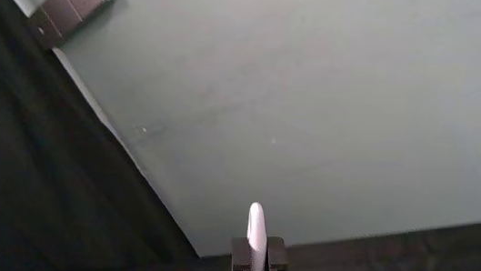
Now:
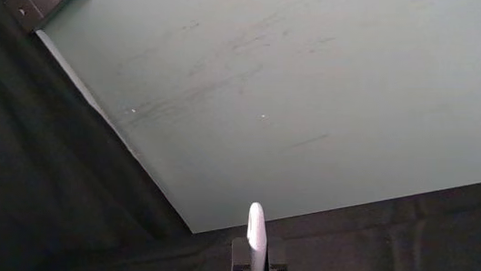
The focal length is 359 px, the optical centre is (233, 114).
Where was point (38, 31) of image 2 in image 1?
[55, 49]
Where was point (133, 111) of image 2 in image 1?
[143, 130]
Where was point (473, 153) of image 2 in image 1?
[480, 185]
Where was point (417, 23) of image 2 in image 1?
[427, 57]
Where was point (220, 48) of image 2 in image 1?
[233, 73]
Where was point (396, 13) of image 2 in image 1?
[406, 47]
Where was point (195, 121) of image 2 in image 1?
[204, 142]
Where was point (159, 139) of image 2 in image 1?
[168, 159]
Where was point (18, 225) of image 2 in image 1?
[25, 240]
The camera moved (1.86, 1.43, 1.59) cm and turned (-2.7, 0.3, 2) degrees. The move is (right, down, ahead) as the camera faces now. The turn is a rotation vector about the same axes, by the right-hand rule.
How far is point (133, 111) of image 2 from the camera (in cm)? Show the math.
In image 1: (143, 130)
Lens distortion: small
Without the rotation = (143, 130) rotated by (2.7, -0.3, -2) degrees = (141, 116)
Parallax in x = 141 - 133 = 8 px, too small to triangulate
Depth ≈ 93.1 cm
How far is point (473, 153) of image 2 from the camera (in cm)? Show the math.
In image 1: (480, 185)
Lens distortion: small
Without the rotation = (480, 185) rotated by (2.7, -0.3, -2) degrees = (477, 159)
Parallax in y = 159 - 153 = 6 px, too small to triangulate
Depth ≈ 66.4 cm
